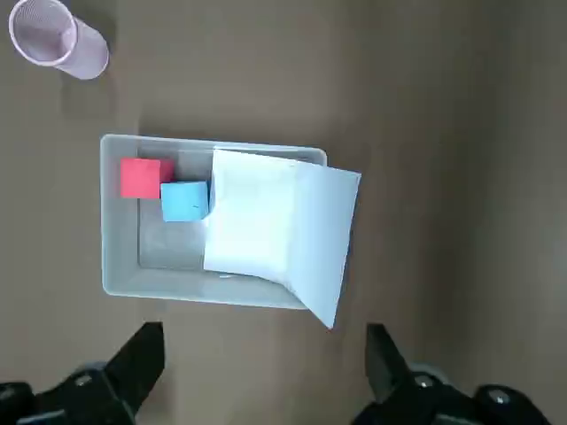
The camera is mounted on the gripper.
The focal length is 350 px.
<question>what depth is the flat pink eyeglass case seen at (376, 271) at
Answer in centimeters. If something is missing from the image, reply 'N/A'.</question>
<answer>N/A</answer>
<question>Point to the bin. If something is missing from the image, reply 'N/A'.</question>
<answer>(120, 257)</answer>
<question>How far apart, point to point, are pixel (214, 165) and pixel (116, 341)? Answer in centimeters.</question>
<answer>38.4 cm.</answer>
